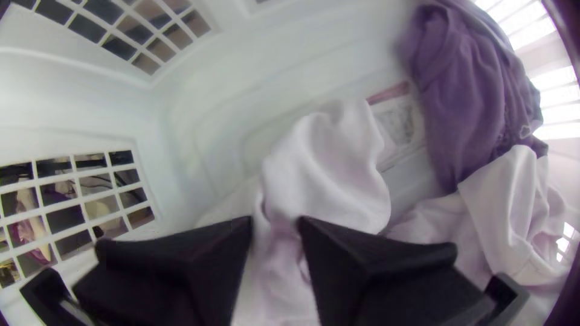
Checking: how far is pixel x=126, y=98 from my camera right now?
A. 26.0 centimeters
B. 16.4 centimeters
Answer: B. 16.4 centimeters
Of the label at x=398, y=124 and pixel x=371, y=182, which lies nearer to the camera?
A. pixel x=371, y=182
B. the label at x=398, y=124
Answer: A. pixel x=371, y=182
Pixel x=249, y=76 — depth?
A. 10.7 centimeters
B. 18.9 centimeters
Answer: B. 18.9 centimeters
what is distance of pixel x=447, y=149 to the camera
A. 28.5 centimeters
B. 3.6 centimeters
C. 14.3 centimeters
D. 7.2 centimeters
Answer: C. 14.3 centimeters
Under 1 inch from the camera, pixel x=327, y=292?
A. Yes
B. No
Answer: B. No
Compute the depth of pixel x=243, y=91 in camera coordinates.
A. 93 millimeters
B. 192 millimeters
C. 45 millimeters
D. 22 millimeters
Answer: B. 192 millimeters
